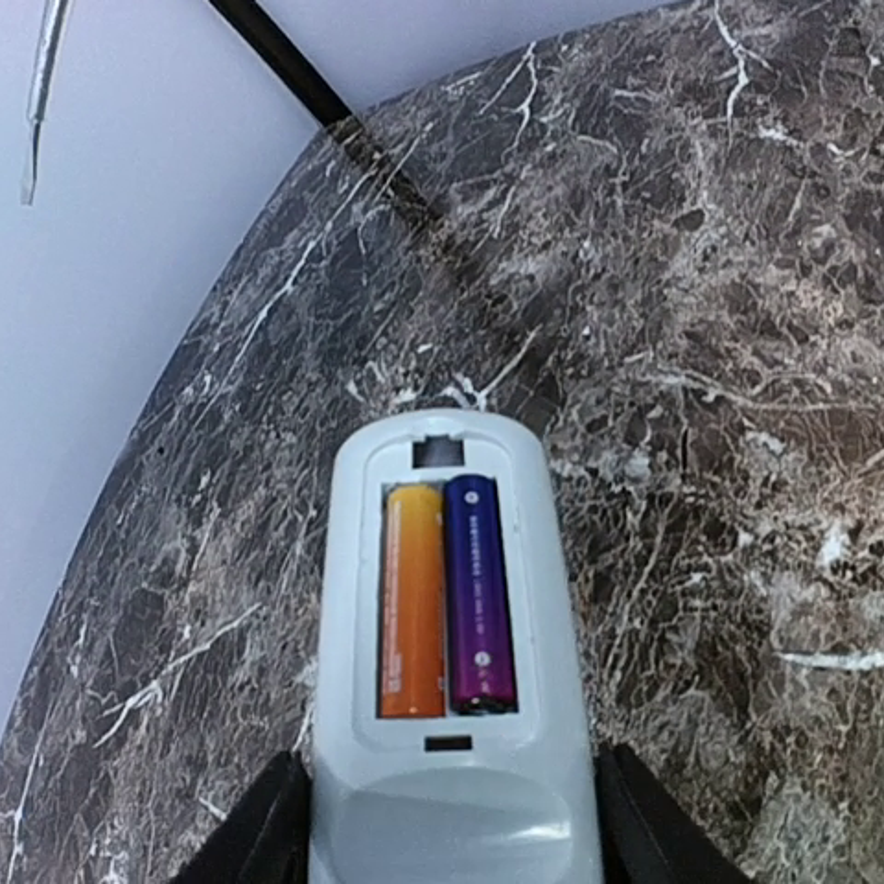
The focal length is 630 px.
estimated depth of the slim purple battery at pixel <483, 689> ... 9 cm.
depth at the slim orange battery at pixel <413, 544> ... 11 cm.
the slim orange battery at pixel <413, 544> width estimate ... 1 cm.
